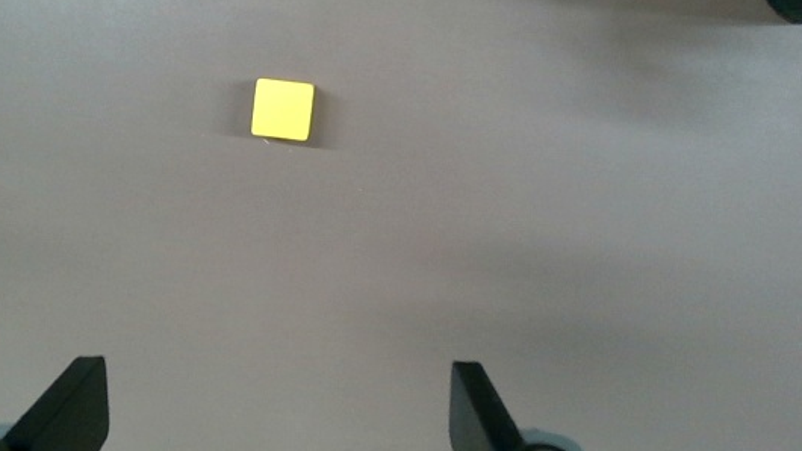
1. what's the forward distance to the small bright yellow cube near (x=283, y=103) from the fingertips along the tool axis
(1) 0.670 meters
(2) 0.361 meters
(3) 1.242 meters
2
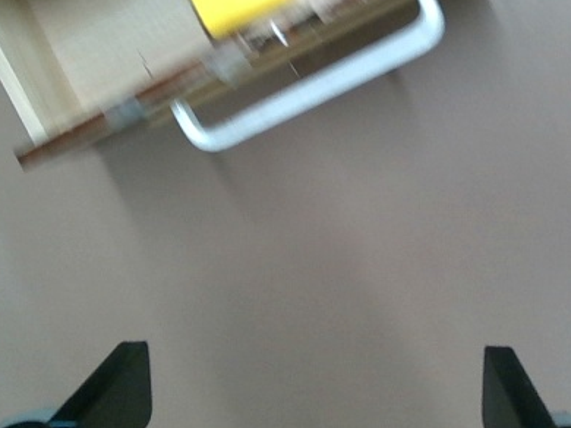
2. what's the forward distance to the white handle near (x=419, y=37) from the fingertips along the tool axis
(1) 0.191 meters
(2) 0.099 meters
1
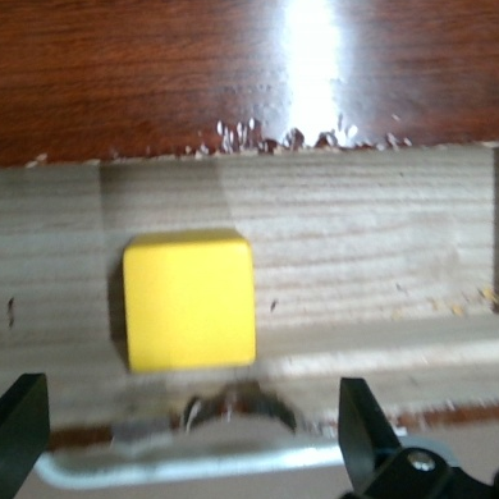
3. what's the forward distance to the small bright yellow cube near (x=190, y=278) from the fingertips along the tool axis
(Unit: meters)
0.029 meters.
